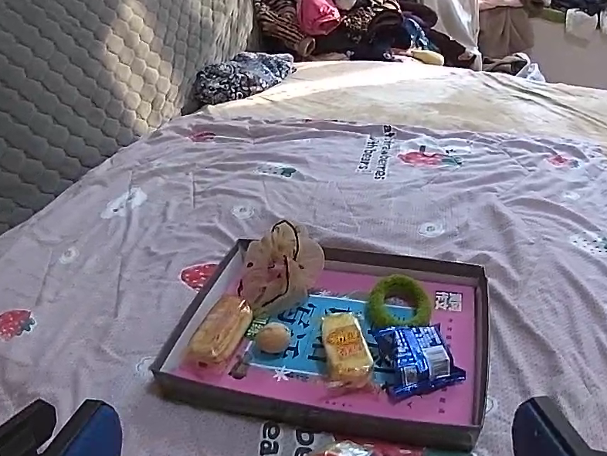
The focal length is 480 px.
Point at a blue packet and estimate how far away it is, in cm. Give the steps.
Location: (421, 358)
Opposite edges: (385, 366), (449, 352)
Span in the image = sqrt((449 - 385)**2 + (366 - 352)**2) = 66 px
Physical span ~ 6.0 cm
Distance = focal length * physical span / span in the image = 480 * 6.0 / 66 = 43.6 cm
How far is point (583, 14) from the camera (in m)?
2.14
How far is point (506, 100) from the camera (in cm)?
121.4
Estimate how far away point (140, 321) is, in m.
0.51
